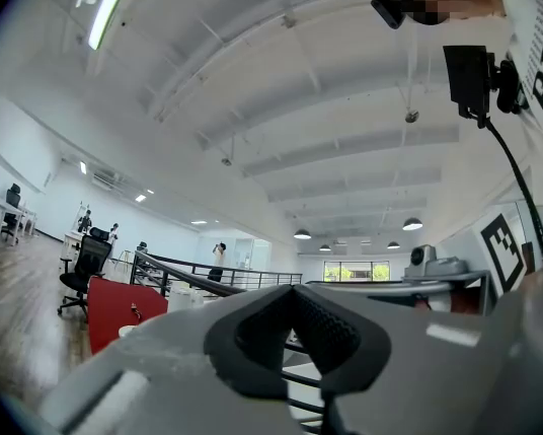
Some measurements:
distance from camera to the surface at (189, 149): 2.87 meters
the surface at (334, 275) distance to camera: 5.57 meters
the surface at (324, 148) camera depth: 2.88 meters
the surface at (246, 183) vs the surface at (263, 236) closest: The surface at (246, 183)
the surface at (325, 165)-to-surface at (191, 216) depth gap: 2.55 meters
